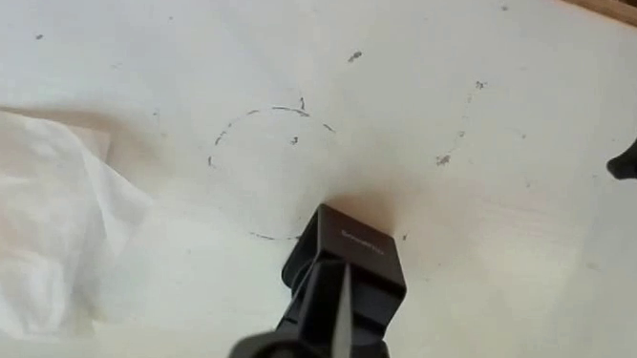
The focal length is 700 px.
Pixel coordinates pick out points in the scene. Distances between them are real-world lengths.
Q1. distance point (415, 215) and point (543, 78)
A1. ~102 mm

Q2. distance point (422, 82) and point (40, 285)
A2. ~213 mm

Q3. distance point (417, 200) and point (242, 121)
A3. ~103 mm

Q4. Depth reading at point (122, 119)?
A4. Depth: 370 mm.

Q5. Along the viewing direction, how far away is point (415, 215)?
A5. Around 386 mm.

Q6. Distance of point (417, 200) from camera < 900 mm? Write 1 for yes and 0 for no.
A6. 1

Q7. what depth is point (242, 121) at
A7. Its depth is about 369 mm.

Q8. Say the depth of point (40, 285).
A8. The camera is 358 mm from point (40, 285).

